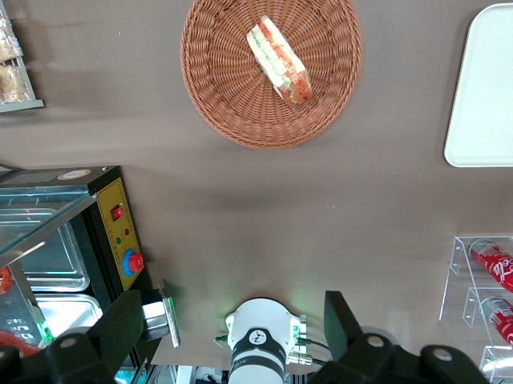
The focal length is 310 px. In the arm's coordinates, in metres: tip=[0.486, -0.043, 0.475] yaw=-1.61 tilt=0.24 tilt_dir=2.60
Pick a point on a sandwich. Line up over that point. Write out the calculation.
Sandwich: pixel (278, 60)
Where the gripper would land: (277, 137)
Offset right in the image ≈ 0.003 m
Offset up in the image ≈ 0.128 m
Image right, in the arm's axes = (cos(yaw), sin(yaw)) = (cos(-1.61), sin(-1.61)) = (-0.039, -0.999)
Image up, in the arm's axes = (-sin(yaw), cos(yaw)) = (0.999, -0.039)
Move = offset right · image right + offset up · image up = 0.003 · (-0.039, -0.999) + 0.128 · (0.999, -0.039) = (0.128, -0.008) m
New position = tip + move = (0.486, -0.043) + (0.128, -0.008) = (0.614, -0.051) m
Distance to move = √(0.128² + (-0.008)²) = 0.128 m
Lined up before moving (within 0.02 m)? 0.128 ≥ 0.02, so no
